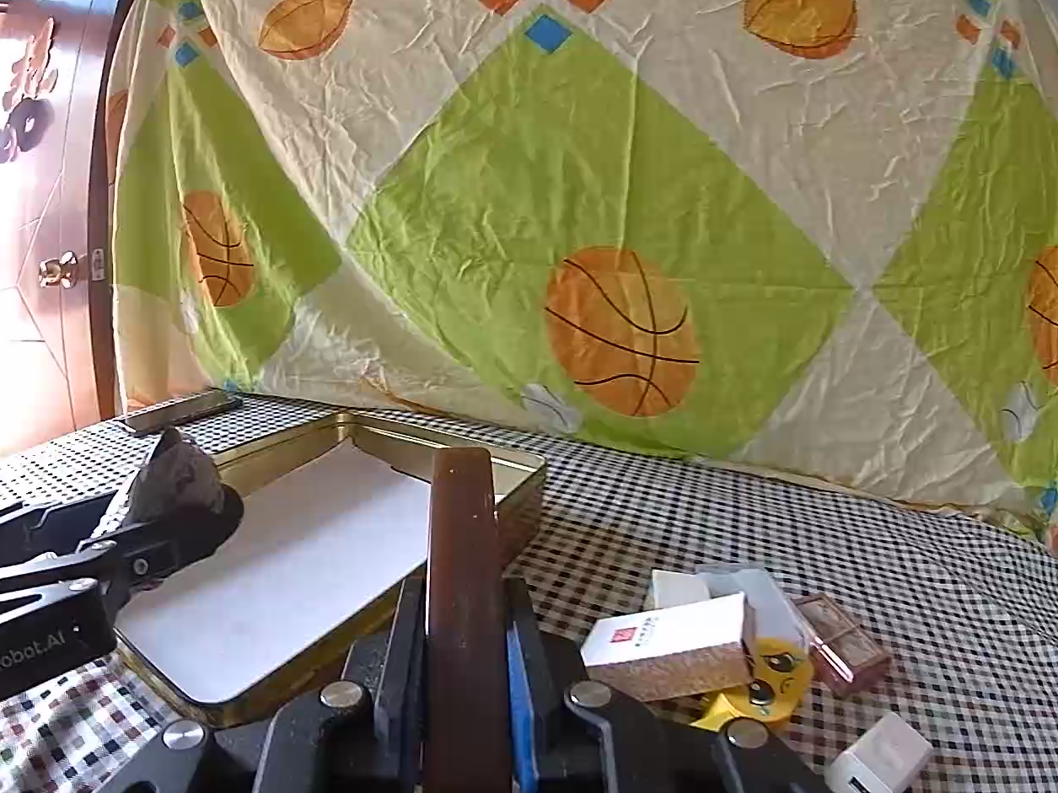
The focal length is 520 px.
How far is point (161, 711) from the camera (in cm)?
18.4
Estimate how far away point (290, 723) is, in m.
0.070
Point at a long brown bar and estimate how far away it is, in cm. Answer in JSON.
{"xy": [469, 759], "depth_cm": 8.1}
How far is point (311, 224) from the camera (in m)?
0.555
